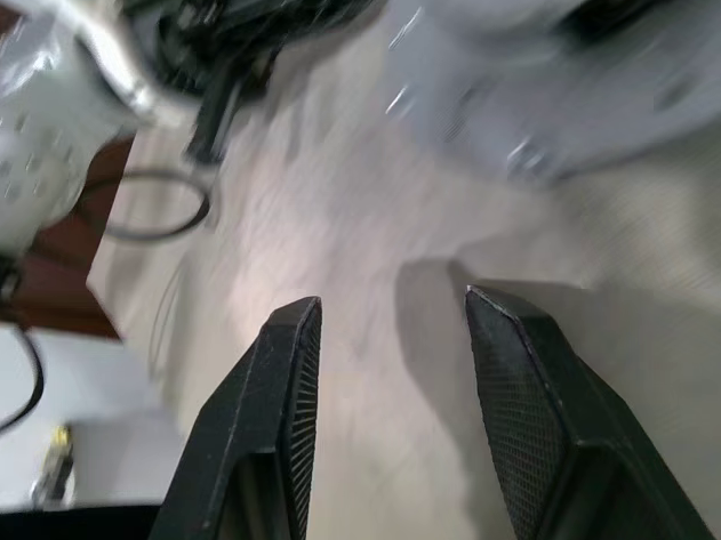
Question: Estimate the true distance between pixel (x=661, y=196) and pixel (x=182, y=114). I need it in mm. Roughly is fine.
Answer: 168

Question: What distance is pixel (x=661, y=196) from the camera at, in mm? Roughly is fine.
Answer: 81

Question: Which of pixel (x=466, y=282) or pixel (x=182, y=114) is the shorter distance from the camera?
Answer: pixel (x=466, y=282)

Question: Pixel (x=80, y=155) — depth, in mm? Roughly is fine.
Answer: 205

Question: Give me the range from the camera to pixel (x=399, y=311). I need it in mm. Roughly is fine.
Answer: 124

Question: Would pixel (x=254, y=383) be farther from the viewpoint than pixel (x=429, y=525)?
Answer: No.

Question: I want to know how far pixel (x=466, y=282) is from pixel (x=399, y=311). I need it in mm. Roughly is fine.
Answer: 23

